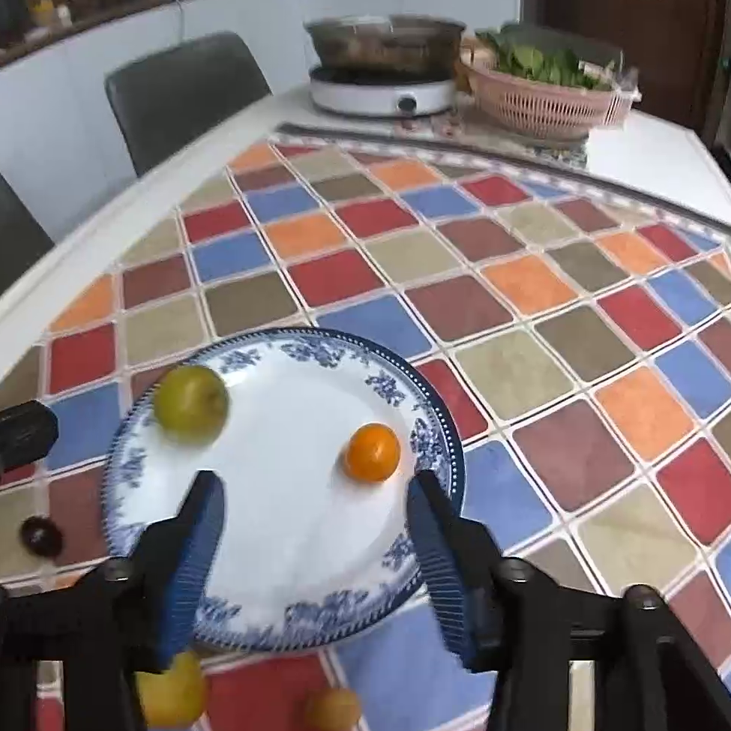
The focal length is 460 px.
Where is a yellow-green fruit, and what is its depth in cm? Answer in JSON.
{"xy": [172, 693], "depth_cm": 15.6}
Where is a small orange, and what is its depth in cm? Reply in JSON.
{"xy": [372, 451], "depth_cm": 24.8}
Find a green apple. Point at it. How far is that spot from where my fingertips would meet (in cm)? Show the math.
Where the fingertips would meet: pixel (319, 485), depth ≈ 12.9 cm
Green apple: pixel (191, 403), depth ≈ 26.3 cm
Ahead = object depth - fingertip depth = 26.3 - 12.9 = 13.4 cm
Right of the fingertips ≈ -7.3 cm
Down from the fingertips ≈ -1.0 cm
Straight-line distance = sqrt(ahead^2 + right^2 + down^2) = sqrt(13.4^2 + (-7.3)^2 + (-1.0)^2) = 15.3 cm
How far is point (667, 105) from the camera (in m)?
1.423
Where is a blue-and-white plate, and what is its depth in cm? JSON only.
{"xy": [309, 340], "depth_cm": 32.6}
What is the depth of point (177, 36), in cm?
105.3
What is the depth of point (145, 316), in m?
0.383
